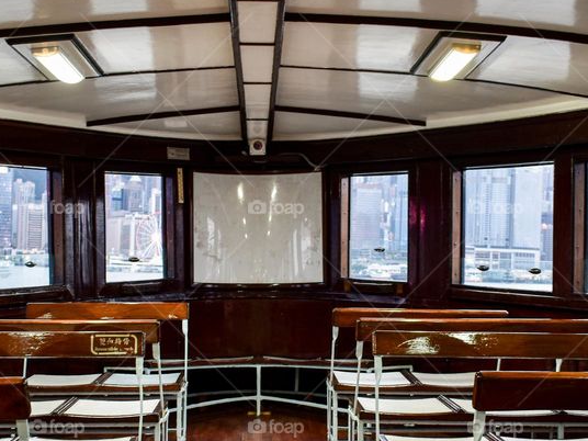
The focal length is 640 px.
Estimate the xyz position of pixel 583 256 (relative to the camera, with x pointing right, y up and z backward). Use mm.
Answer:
(2028, -262, -4639)

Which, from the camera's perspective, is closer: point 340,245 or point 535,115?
point 535,115

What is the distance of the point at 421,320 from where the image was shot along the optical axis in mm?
3117

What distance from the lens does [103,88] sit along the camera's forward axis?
4.13 meters

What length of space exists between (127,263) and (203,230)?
2.44ft

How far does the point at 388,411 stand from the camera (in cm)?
290

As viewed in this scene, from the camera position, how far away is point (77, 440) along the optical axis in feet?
8.53

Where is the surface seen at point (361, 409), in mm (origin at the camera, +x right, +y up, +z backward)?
(330, -931, -3100)

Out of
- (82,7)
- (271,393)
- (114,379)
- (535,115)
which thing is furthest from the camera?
(271,393)

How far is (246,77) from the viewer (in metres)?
3.73

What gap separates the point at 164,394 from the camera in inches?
132

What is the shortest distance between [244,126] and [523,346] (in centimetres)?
309

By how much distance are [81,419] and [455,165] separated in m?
3.58

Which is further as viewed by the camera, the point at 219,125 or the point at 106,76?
the point at 219,125

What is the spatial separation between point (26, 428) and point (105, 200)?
3.90 metres

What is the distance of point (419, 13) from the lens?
2899 mm

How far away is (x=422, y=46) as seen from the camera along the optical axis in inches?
132

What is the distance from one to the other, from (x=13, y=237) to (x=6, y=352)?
254 centimetres

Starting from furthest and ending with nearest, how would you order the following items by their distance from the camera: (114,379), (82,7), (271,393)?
(271,393) → (114,379) → (82,7)

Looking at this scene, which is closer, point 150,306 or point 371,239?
point 150,306

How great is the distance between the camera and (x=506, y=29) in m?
3.08

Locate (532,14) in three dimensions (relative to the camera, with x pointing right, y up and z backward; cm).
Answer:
(101, 87, -289)

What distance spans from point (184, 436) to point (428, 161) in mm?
2892
